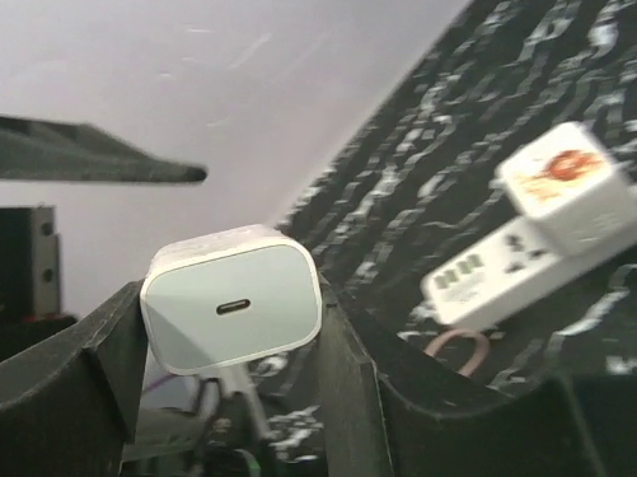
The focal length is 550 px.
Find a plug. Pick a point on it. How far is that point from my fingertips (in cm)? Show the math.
Where the fingertips would meet: at (232, 297), depth ≈ 14.9 cm
Plug: at (565, 182), depth ≈ 32.9 cm
Forward = object depth - fingertip depth = 32.9 - 14.9 = 18.0 cm
Right of the fingertips ≈ 19.0 cm
Down from the fingertips ≈ -4.7 cm
Straight-line distance = √(forward² + right² + down²) = √(18.0² + 19.0² + (-4.7)²) = 26.6 cm
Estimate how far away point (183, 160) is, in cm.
67.9
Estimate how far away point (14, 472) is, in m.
0.063
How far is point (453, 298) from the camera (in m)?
0.423
